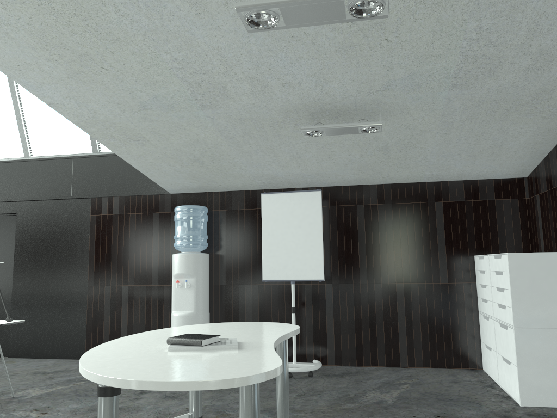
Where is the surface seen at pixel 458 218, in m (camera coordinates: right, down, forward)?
(1.94, 0.10, 5.20)

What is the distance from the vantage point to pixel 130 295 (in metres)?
5.82

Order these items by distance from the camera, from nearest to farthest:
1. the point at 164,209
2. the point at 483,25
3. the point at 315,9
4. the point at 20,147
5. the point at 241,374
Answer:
the point at 241,374, the point at 315,9, the point at 483,25, the point at 164,209, the point at 20,147

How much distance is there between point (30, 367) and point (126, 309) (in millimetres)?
1200

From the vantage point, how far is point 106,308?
19.2 ft

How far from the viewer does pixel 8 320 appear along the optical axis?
419 cm

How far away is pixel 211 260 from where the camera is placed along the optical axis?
5675 mm

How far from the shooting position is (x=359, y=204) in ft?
17.8

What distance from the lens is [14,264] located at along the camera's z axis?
20.3 ft

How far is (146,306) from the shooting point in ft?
18.9

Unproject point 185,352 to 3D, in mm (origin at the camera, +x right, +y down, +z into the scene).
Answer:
(-397, 610, 2053)

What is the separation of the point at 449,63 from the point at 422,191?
7.83 ft

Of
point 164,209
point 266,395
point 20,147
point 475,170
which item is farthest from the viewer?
point 20,147

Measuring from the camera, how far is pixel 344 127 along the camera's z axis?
3.61m

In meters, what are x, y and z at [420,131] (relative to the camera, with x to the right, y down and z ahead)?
(1.20, -0.65, 4.06)

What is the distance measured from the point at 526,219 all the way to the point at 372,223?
1.59 m

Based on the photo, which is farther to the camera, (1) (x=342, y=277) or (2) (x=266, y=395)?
(1) (x=342, y=277)

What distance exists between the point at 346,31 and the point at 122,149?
259 cm

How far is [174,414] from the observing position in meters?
3.67

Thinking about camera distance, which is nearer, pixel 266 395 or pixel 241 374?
pixel 241 374

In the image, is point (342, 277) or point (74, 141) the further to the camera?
point (74, 141)

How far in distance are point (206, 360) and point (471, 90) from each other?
2658mm

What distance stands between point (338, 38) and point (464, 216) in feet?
10.0
